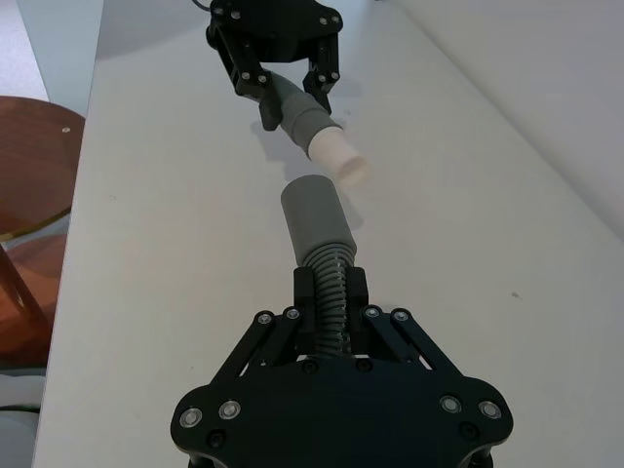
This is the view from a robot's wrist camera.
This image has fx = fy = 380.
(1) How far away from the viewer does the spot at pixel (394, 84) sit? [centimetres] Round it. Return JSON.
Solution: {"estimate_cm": 46}
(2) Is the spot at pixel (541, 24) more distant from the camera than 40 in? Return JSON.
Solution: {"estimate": false}
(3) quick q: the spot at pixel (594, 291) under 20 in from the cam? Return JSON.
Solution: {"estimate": true}
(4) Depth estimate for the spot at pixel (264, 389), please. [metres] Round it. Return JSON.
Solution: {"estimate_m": 0.11}
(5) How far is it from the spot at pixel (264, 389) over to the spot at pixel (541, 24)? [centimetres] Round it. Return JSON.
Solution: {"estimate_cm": 50}
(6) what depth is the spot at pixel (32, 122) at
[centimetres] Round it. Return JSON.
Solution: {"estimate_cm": 76}
